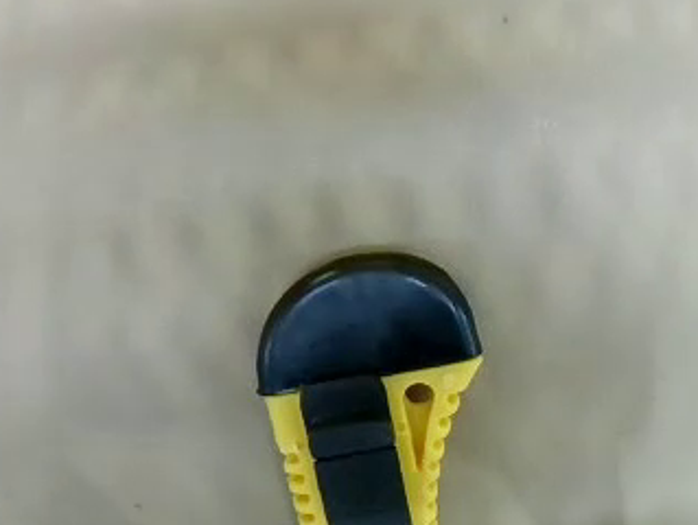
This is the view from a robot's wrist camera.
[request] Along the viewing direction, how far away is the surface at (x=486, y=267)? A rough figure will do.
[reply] It's 0.13 m away.
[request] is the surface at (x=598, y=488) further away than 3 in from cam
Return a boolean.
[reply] True
